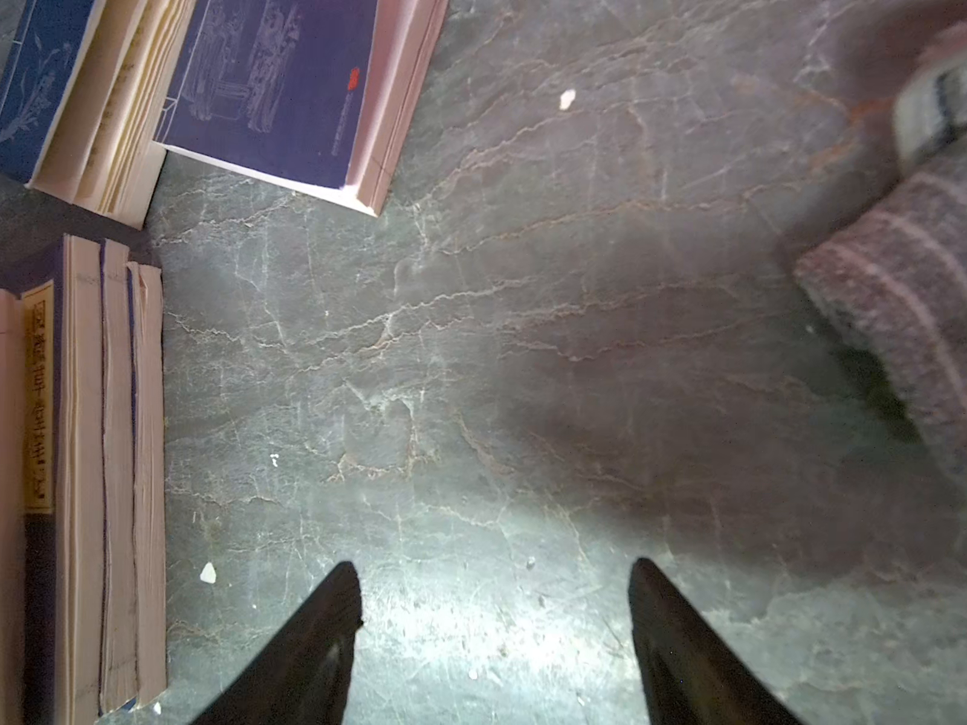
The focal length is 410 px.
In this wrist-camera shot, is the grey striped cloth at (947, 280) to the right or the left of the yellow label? Right.
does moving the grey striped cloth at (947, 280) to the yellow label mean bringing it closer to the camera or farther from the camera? Farther.
